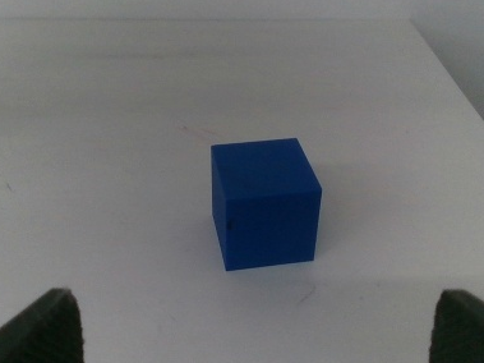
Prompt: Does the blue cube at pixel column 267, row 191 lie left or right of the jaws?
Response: right

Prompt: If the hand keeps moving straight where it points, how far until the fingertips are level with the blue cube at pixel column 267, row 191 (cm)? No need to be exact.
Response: approximately 17 cm

